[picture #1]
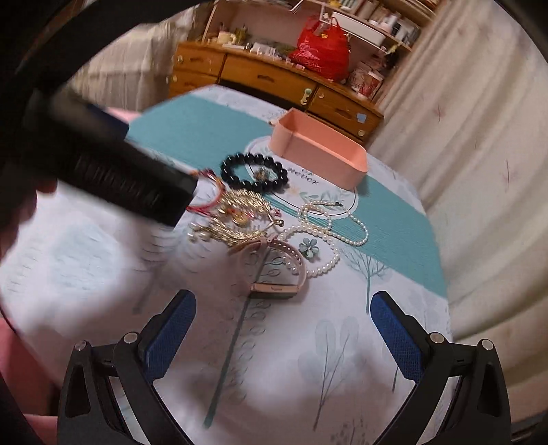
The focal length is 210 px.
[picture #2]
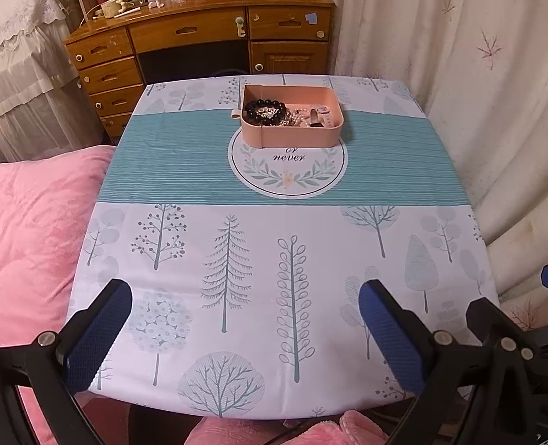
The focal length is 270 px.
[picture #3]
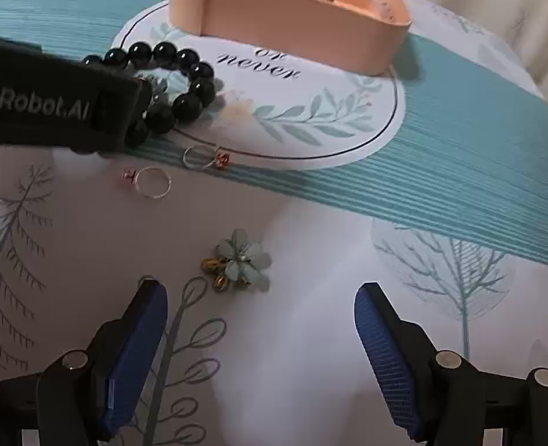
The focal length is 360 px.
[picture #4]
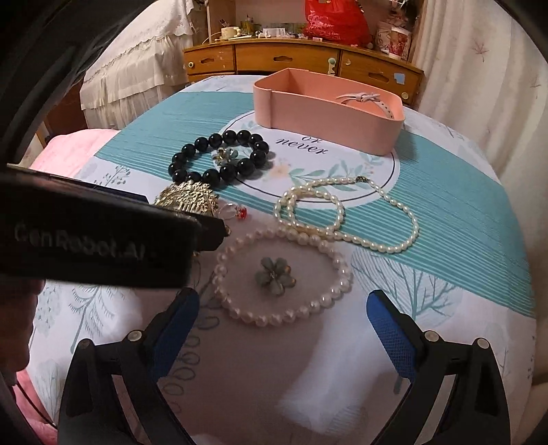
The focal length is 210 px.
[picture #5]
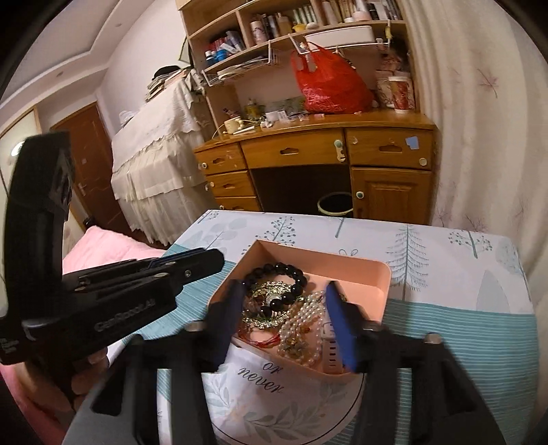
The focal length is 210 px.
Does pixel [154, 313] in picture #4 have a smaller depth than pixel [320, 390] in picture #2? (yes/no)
yes
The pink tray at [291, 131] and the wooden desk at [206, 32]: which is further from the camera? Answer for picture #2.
the wooden desk
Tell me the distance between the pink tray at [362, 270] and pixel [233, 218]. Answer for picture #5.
29.3cm
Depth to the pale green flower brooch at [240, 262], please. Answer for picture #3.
14.1cm
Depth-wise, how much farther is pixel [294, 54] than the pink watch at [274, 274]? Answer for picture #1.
70.4cm
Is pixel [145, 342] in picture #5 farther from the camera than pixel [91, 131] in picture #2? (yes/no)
no
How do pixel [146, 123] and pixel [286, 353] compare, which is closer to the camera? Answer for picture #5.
pixel [286, 353]
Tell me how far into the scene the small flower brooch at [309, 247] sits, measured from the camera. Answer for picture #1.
24.6cm
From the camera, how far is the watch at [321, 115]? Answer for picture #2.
50.7cm
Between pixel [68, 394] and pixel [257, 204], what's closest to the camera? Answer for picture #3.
pixel [68, 394]
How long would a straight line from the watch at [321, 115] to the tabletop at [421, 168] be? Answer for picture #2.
22.7cm
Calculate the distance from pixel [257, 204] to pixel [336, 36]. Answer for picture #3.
12.9cm
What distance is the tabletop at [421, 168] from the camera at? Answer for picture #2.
46.6cm
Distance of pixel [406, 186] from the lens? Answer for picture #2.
44.4cm
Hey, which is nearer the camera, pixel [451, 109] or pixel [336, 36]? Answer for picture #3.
pixel [336, 36]
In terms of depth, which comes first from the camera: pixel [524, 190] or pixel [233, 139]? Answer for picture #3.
pixel [233, 139]
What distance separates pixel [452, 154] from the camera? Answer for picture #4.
22.6cm
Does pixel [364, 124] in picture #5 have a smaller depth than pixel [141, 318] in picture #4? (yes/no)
no
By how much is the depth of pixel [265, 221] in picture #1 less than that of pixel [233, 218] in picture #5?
18.7cm
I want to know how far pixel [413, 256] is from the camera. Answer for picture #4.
13.3cm
